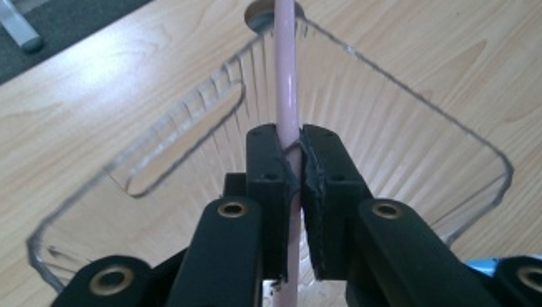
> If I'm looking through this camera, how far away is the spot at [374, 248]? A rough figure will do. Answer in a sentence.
That's 3 in.
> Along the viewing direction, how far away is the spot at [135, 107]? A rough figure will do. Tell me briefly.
Maybe 10 in.
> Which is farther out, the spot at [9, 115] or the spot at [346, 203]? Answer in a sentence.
It would be the spot at [9, 115].
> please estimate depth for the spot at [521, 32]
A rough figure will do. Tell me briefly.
Close to 11 in.
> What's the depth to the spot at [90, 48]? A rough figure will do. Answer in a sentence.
I'd say 11 in.
